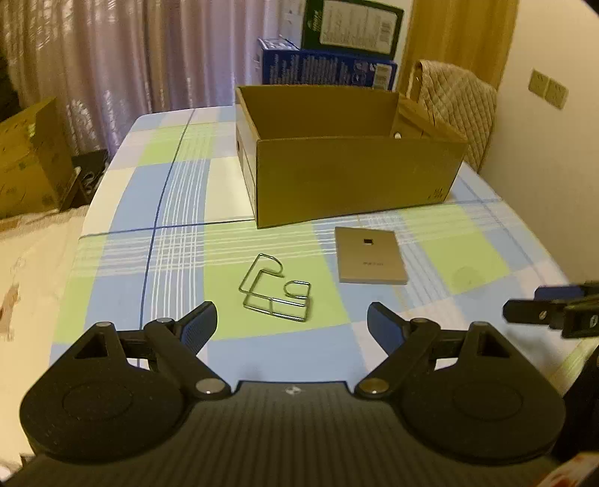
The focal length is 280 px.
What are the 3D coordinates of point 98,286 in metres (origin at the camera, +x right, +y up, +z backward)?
(-0.237, -0.059, -0.278)

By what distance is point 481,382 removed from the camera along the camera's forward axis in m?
0.052

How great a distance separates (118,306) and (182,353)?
0.255m

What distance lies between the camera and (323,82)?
494 millimetres

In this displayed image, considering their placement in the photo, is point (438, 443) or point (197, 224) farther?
point (197, 224)

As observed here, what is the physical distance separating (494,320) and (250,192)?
38.0 cm

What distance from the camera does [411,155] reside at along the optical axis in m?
0.346

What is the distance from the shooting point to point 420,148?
0.341 meters

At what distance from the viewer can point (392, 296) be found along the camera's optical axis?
309mm

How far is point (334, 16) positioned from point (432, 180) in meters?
0.351

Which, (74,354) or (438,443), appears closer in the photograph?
(438,443)

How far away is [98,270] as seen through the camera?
11.61 inches

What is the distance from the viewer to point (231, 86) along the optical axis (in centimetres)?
134.7

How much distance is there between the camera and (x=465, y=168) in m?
0.564

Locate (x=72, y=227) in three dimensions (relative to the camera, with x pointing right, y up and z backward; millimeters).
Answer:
(-704, 33, -691)

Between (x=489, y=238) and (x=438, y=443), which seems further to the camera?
(x=489, y=238)

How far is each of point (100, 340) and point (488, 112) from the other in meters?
1.167

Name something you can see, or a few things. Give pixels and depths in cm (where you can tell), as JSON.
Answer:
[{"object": "flat tan square plate", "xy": [368, 260], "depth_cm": 33.5}, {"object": "checked tablecloth", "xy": [179, 210], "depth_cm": 38.4}, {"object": "open cardboard box", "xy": [352, 180], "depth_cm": 35.3}, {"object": "bent silver wire stand", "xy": [275, 290]}]
